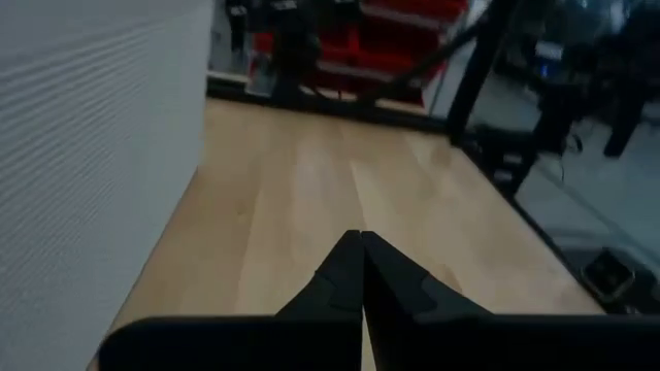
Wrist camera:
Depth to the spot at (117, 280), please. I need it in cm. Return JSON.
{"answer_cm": 22.0}

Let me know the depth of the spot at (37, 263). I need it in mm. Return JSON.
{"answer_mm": 133}

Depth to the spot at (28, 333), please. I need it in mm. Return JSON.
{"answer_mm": 136}

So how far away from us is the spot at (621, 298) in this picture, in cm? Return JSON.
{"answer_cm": 34.6}

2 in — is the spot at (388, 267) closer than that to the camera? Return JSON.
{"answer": false}

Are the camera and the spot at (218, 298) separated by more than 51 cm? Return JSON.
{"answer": false}

